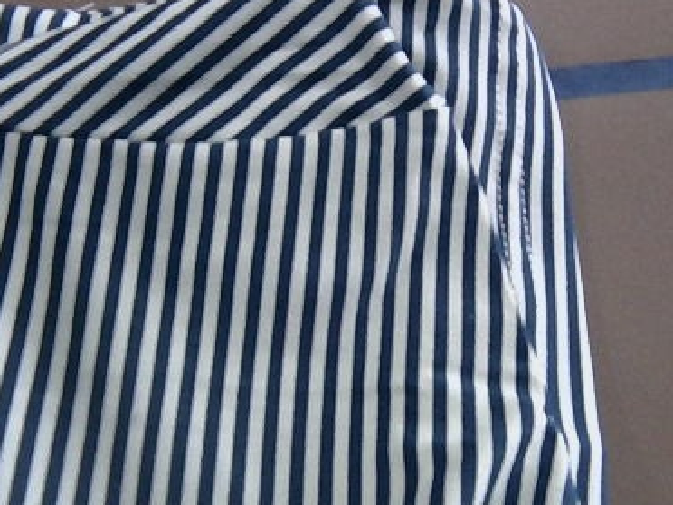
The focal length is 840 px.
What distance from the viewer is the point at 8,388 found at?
17.8 cm

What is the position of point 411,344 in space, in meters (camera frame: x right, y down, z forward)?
(0.017, 0.021, 0.193)

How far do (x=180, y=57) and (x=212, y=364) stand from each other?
78 millimetres

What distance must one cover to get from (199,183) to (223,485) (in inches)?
2.83

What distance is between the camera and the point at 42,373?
18.2cm

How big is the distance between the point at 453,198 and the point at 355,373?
0.162 ft

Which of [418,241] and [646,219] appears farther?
[646,219]

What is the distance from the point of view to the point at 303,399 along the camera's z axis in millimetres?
188

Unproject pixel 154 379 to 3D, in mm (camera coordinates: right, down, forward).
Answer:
(-41, 28, 185)

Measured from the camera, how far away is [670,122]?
9.21 inches

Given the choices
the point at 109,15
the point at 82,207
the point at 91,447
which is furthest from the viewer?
the point at 109,15

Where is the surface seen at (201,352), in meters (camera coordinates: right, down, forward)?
(-0.031, 0.023, 0.189)

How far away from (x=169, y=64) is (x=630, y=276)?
129 mm

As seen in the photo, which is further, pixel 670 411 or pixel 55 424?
pixel 670 411

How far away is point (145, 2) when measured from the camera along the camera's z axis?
218 millimetres

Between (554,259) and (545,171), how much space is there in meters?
0.02

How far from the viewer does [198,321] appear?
0.19 metres

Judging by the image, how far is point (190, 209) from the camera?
20.1 centimetres

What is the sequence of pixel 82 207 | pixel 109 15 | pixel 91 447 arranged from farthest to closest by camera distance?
pixel 109 15, pixel 82 207, pixel 91 447

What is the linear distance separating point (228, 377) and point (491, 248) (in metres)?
0.07

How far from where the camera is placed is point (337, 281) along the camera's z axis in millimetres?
198

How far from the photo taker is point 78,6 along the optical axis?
0.766 ft

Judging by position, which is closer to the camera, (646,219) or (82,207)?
(82,207)
